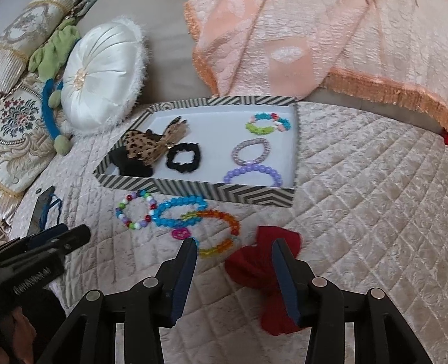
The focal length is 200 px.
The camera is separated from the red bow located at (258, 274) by 16cm.
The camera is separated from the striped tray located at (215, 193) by 24cm.
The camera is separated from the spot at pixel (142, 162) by 30cm.
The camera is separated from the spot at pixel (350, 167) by 25cm.
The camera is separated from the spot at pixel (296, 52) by 32cm.
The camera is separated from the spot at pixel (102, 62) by 40cm.
